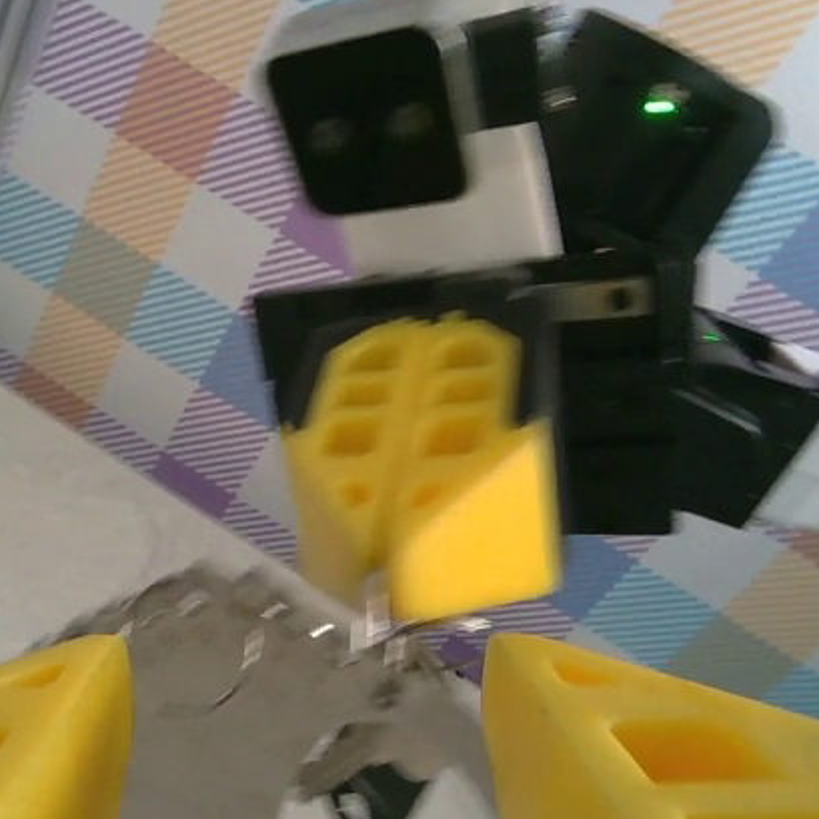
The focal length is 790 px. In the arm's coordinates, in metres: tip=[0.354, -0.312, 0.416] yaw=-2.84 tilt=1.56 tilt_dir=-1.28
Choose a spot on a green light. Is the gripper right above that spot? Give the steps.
Green light: at (653, 103)
Where the gripper would land: below the picture
Gap right in the picture: about 0.072 m
Gap up in the picture: about 0.167 m
Picture right, in the arm's axes = (cos(yaw), sin(yaw)) = (cos(-2.84), sin(-2.84)) = (-0.955, -0.297)
Picture up, in the arm's axes = (-sin(yaw), cos(yaw)) = (0.297, -0.955)
Move = gap right * picture right + gap up * picture up = 0.072 * (-0.955, -0.297) + 0.167 * (0.297, -0.955) = (-0.019, -0.181) m
Goal = tip + move = (0.354, -0.312) + (-0.019, -0.181) = (0.335, -0.493) m
Distance to move = sqrt((-0.019)^2 + (-0.181)^2) = 0.182 m
Lined up (within 0.02 m)? 0.182 >= 0.02, so no
